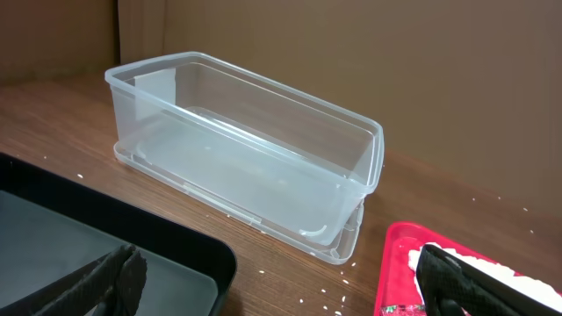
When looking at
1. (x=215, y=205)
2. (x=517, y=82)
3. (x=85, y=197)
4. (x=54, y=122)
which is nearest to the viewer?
(x=85, y=197)

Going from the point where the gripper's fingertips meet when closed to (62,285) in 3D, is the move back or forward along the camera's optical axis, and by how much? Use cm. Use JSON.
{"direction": "back", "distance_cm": 3.0}

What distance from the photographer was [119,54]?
62.2cm

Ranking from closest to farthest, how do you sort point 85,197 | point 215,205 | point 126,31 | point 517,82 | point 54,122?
1. point 85,197
2. point 215,205
3. point 54,122
4. point 517,82
5. point 126,31

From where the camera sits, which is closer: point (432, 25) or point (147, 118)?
point (147, 118)

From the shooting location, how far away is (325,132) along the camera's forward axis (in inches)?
17.51

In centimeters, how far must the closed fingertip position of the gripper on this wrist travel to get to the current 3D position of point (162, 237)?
19.5

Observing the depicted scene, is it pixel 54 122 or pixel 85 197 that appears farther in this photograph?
pixel 54 122

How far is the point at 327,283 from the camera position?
29.3cm

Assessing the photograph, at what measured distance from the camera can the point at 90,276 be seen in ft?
0.23

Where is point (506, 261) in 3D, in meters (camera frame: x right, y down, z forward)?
(0.319, 0.145, 0.400)

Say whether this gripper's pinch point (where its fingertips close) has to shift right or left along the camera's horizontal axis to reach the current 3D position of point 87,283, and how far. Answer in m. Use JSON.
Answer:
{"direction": "left", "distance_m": 0.046}

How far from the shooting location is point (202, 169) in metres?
0.34

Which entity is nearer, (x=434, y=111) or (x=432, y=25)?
(x=432, y=25)

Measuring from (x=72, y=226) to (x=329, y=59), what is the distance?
0.50m

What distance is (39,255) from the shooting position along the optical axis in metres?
0.24

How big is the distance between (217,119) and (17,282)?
34.8 centimetres

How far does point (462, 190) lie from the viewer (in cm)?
53.7

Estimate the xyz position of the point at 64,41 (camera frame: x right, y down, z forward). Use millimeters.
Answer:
(-386, -208, 501)

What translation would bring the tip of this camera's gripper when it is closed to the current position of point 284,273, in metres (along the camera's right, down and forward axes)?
(0.003, 0.083, 0.194)

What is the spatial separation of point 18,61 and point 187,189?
1.211 feet

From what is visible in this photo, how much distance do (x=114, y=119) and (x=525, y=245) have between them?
67.0 centimetres

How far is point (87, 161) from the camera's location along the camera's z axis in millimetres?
344

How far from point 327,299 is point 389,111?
41.4 cm

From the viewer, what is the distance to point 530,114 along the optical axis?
0.49 m

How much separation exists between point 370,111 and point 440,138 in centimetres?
14.6

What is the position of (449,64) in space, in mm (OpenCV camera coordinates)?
(297, -168, 501)
